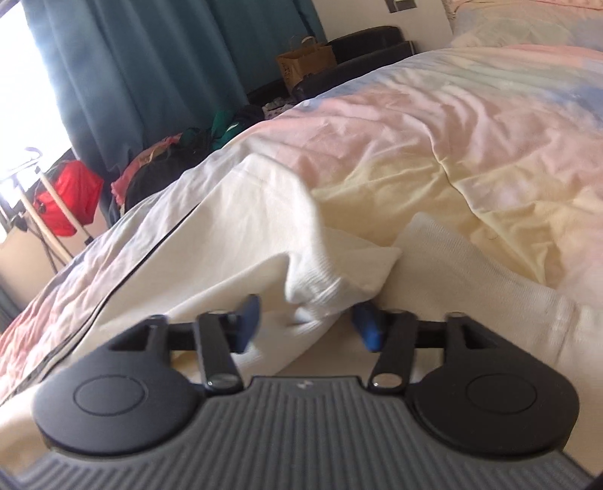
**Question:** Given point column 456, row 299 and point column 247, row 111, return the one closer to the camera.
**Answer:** Point column 456, row 299.

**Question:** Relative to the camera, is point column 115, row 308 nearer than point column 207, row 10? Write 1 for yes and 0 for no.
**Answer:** 1

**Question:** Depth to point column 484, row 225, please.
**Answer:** 181 mm.

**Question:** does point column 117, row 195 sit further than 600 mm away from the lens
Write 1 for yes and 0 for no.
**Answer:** 1

